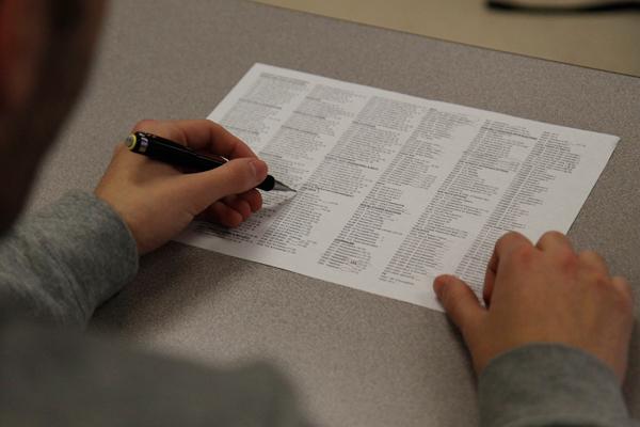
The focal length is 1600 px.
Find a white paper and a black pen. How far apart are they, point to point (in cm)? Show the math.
White paper: pixel (395, 183), depth ≈ 102.7 cm
Black pen: pixel (187, 156), depth ≈ 100.7 cm
Offset across the image ≈ 13.3 cm
Depth offset = 102.7 - 100.7 = 2.0 cm
Total distance = √(offset across the image² + depth offset²) = √(13.3² + 2.0²) = 13.4 cm
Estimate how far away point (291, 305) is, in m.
0.947
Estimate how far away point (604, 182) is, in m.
1.019
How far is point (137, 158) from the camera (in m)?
1.010
